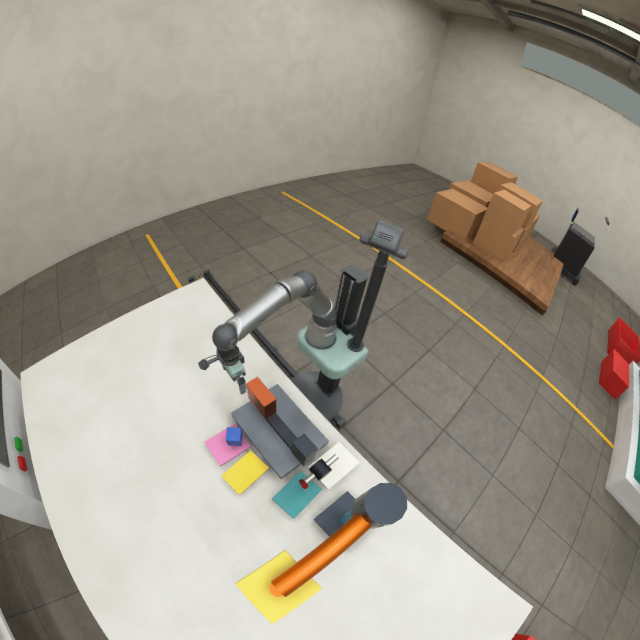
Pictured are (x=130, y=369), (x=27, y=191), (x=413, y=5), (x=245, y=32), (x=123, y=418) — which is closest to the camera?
(x=123, y=418)

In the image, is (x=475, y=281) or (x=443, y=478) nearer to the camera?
(x=443, y=478)

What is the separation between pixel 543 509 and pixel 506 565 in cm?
62.6

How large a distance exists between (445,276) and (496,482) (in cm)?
262.2

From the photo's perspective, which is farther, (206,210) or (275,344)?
(206,210)

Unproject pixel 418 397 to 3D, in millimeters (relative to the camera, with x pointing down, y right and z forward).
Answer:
(662, 841, 2394)

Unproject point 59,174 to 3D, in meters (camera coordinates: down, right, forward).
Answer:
(-1.848, -3.309, 2.427)

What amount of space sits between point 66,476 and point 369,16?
723.1 centimetres

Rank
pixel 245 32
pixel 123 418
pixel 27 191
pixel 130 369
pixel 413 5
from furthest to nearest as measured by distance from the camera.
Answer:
pixel 413 5
pixel 245 32
pixel 27 191
pixel 130 369
pixel 123 418

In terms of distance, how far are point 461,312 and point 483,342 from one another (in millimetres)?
462

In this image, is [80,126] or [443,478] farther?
[80,126]

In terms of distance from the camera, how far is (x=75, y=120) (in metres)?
2.15

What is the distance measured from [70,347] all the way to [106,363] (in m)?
0.34

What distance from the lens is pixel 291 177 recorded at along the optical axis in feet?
17.20

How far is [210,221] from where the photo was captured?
3.97 metres

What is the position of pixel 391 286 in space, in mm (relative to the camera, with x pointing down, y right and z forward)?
(-388, 828, 3371)

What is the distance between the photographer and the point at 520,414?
91.66 inches

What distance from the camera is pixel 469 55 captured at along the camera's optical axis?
4.56 metres

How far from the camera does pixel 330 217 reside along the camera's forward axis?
4364 mm

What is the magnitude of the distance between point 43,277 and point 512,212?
257.60 inches

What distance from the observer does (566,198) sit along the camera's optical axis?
475.3cm

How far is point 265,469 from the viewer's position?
1093 millimetres

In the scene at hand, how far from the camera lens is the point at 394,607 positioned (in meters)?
0.73
